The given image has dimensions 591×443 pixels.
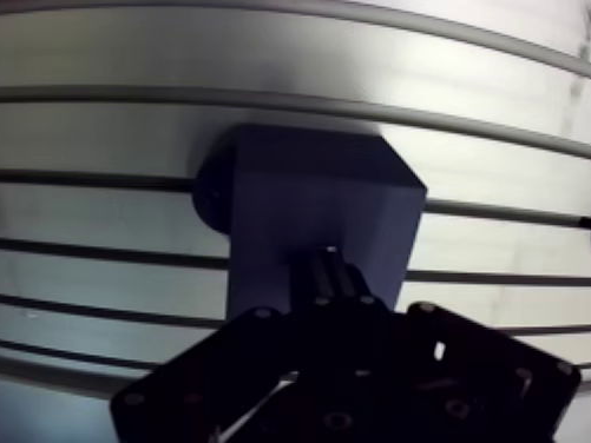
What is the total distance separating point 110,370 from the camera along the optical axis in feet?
1.024

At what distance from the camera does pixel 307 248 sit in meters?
0.181

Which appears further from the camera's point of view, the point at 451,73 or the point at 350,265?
the point at 451,73

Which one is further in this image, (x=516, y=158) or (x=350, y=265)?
(x=516, y=158)

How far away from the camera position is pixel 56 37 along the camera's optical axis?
0.190 metres

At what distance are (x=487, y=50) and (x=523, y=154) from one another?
0.068 meters

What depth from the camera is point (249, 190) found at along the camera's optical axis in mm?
170

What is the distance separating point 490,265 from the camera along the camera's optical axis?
0.283 metres

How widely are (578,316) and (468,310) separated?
117mm

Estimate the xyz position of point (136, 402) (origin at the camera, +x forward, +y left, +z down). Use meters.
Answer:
(0.090, 0.034, 0.040)

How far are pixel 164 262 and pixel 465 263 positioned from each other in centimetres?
19.1

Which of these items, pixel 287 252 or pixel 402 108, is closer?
pixel 287 252

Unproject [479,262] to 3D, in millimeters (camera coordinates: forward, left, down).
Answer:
(280, -122, 26)

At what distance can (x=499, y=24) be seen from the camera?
20.3 centimetres

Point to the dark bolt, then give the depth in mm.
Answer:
[329,277], 156 mm

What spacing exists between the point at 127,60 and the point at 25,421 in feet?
1.097

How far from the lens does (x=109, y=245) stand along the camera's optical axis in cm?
25.5

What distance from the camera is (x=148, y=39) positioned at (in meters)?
0.197
